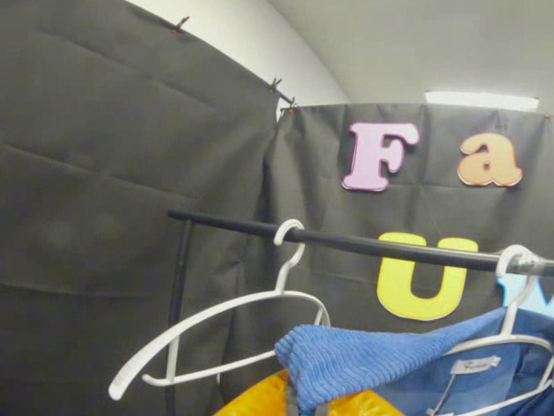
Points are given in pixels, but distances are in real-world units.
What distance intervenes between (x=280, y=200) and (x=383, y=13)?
1.78 m

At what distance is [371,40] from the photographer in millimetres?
1921

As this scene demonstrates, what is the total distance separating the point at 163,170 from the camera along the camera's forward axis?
0.97m

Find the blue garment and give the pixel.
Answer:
(360, 356)

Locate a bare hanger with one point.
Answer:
(214,330)

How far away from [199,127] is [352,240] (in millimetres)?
972

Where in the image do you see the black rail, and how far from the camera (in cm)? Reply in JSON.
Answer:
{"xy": [451, 254], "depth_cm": 24.5}

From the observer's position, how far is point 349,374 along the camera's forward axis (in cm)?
10.6

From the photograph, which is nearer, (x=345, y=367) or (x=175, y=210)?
(x=345, y=367)

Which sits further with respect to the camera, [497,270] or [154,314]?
[154,314]

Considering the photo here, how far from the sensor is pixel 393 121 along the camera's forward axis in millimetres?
1134

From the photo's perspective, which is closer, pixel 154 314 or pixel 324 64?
pixel 154 314

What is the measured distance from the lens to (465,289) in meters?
0.79

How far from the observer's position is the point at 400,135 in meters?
1.09

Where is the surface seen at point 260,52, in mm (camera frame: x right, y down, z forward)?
(-128, -1114, 1603)

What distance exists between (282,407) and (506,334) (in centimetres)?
24.0

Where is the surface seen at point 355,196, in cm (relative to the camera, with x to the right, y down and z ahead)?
(30.6, -5.4, 110.9)

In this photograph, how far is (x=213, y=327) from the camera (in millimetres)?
1018

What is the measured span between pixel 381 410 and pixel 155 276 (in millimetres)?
949

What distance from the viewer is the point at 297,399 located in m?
0.09
